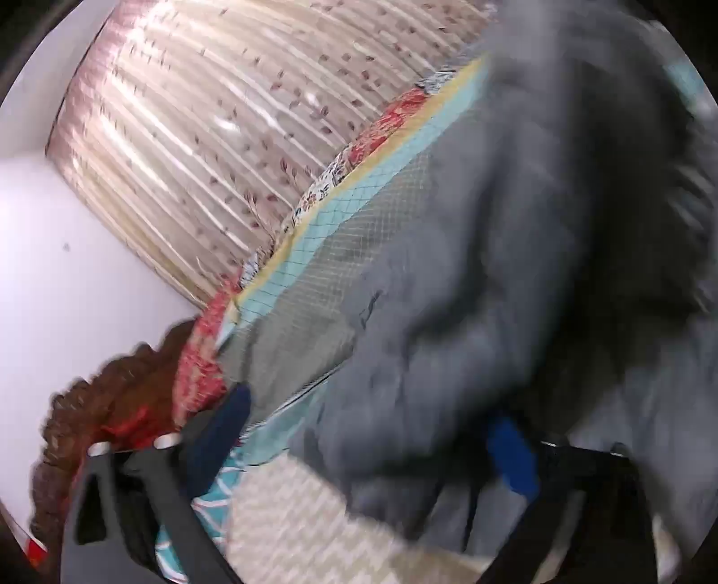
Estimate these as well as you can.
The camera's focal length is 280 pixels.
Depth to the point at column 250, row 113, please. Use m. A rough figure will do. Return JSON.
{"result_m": 1.01}

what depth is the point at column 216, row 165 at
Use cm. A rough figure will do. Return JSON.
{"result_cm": 112}

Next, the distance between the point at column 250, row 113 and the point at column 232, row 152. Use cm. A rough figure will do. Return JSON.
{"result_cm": 21}

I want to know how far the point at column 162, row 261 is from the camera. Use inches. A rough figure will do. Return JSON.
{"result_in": 50}

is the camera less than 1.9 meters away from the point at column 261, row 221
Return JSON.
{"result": true}

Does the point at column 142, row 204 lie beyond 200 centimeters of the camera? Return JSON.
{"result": false}

